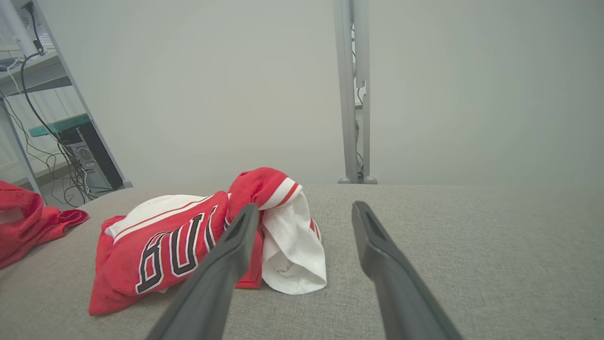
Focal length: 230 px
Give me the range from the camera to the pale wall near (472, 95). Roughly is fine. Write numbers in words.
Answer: twenty inches
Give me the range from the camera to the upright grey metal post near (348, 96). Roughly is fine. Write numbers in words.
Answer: twenty-three inches
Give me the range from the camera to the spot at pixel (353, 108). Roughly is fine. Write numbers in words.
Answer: twenty-four inches
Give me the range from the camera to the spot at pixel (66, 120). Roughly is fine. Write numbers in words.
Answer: fifty-one inches
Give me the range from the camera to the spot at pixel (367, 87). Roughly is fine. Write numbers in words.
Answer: twenty-two inches
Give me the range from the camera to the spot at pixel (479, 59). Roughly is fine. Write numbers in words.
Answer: eighteen inches
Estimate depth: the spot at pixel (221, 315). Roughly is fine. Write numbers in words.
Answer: three inches
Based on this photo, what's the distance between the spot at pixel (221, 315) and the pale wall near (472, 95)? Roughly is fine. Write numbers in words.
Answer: twenty-five inches
